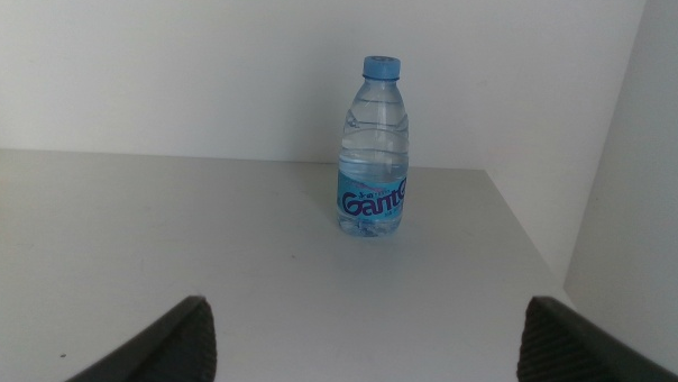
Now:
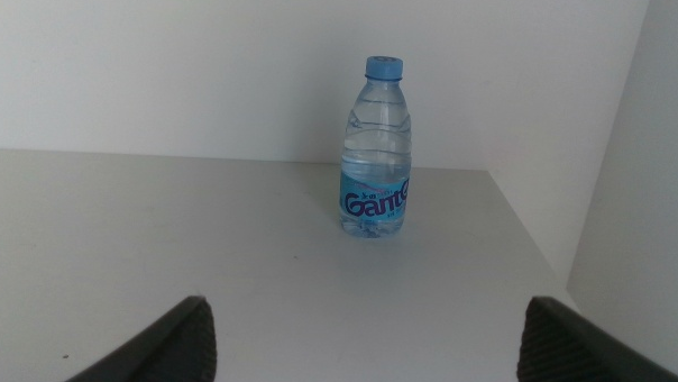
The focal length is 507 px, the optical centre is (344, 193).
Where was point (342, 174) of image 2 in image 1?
[340, 174]
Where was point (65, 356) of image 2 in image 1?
[63, 355]
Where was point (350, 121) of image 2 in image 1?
[348, 121]
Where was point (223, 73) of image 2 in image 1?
[221, 73]
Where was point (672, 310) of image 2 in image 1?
[669, 309]
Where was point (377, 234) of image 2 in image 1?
[375, 233]
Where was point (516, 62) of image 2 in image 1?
[514, 62]
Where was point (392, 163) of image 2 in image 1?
[389, 162]
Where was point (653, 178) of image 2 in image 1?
[650, 177]
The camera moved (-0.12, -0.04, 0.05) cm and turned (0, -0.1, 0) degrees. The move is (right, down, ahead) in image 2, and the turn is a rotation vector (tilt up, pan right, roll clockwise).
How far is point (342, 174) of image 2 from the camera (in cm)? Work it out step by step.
Same point in image 1: (340, 174)
Lens distortion: small
Without the rotation = (340, 174) rotated by (0, 0.1, 0) degrees = (341, 174)
Shift in x = 341 - 342 = -1 px, too small to triangulate
Depth ≈ 49.3 cm
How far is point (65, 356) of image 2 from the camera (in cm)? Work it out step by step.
Same point in image 1: (63, 355)
Lens distortion: small
Without the rotation = (63, 355) rotated by (0, 0.1, 0) degrees = (64, 355)
Shift in x = 64 - 65 = -1 px, too small to triangulate
Depth ≈ 33.9 cm
